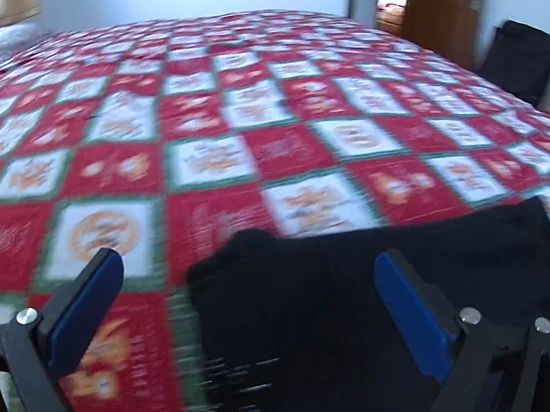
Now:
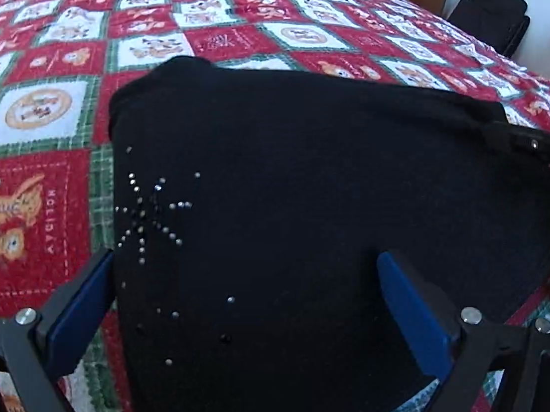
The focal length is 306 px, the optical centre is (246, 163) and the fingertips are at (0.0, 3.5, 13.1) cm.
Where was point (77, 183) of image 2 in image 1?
[160, 332]
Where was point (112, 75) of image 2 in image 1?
[175, 195]
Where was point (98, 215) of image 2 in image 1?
[185, 365]
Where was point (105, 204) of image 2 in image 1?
[190, 354]
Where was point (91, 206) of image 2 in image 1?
[177, 355]
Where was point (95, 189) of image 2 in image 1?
[179, 338]
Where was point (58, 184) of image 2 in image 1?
[141, 331]
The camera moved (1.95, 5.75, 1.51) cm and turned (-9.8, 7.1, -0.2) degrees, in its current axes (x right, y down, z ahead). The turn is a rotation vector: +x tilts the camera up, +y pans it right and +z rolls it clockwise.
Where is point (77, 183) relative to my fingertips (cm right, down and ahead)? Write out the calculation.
Same point in image 1: (160, 332)
Lens distortion: too large to triangulate
Depth by eye ≈ 13.8 cm
Right of the camera ≈ -8.6 cm
Down from the camera ≈ 1.0 cm
From the fingertips = (right, down, depth) - fingertips = (-8.6, 1.0, 13.8) - (0.0, 3.5, 13.1) = (-8.6, -2.5, 0.7) cm
Would closing now pinch that exact spot? no
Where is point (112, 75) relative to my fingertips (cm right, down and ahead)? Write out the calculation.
Same point in image 1: (175, 195)
Lens distortion: too large to triangulate
Depth by eye ≈ 22.6 cm
Right of the camera ≈ -11.0 cm
Down from the camera ≈ -7.3 cm
From the fingertips = (right, down, depth) - fingertips = (-11.0, -7.3, 22.6) - (0.0, 3.5, 13.1) = (-11.0, -10.8, 9.5) cm
Would closing now pinch that exact spot? no
